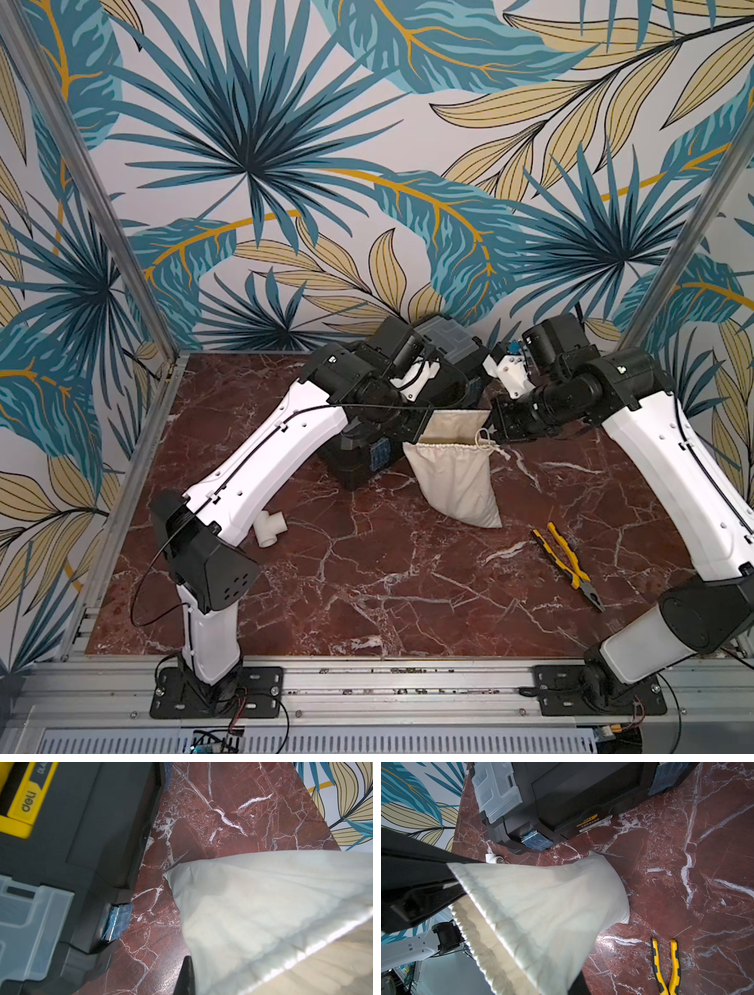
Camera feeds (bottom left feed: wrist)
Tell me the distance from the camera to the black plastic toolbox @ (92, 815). About 16.3 cm.
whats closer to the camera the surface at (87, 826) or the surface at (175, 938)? The surface at (87, 826).
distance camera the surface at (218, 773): About 39.8 cm.
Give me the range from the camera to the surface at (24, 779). About 15.5 cm.
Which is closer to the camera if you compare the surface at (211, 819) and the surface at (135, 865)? The surface at (135, 865).
